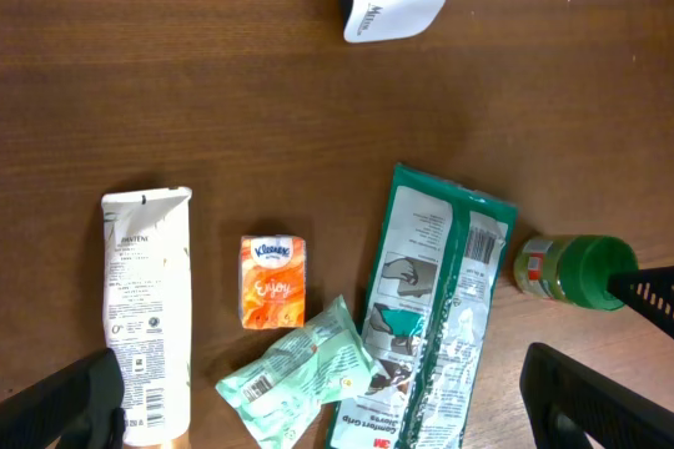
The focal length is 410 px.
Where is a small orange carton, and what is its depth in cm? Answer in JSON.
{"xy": [271, 255], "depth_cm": 33.4}
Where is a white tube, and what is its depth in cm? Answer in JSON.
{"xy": [146, 228], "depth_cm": 30.5}
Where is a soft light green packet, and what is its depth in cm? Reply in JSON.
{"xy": [313, 369], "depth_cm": 33.1}
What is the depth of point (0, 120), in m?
0.312
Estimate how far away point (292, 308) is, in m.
0.335
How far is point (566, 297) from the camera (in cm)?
35.5
